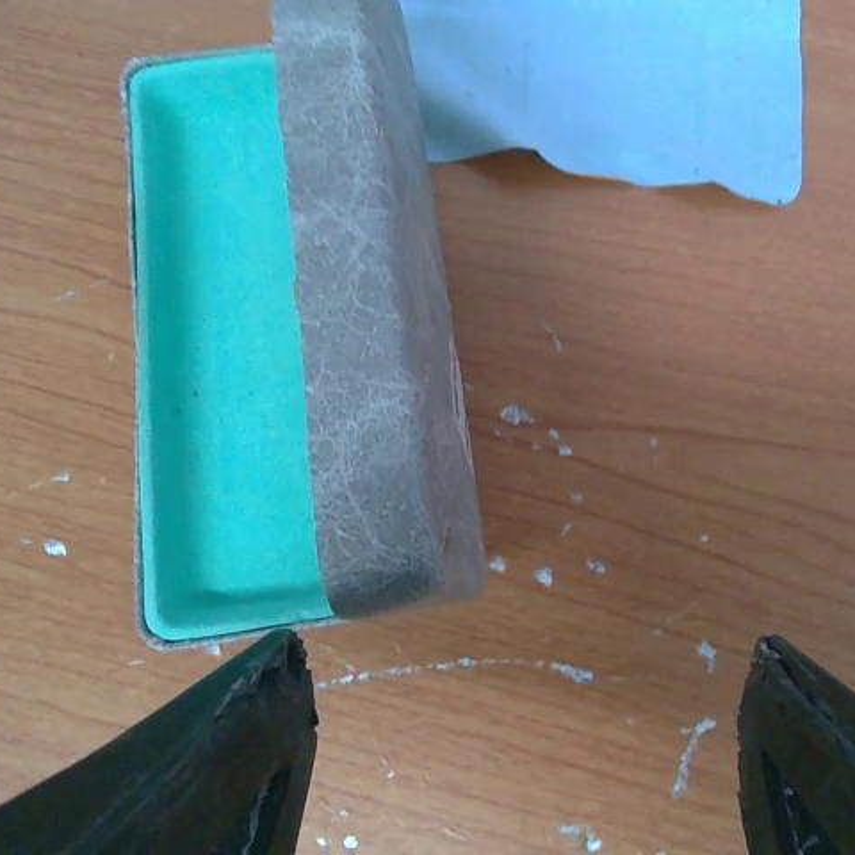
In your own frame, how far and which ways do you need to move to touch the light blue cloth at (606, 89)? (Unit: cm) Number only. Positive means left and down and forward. (-2.5, -6.5, +17.3)
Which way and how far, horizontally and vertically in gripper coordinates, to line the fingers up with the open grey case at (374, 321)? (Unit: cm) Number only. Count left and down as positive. (+2.4, -3.8)
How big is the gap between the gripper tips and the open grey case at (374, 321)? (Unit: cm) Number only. 5.5
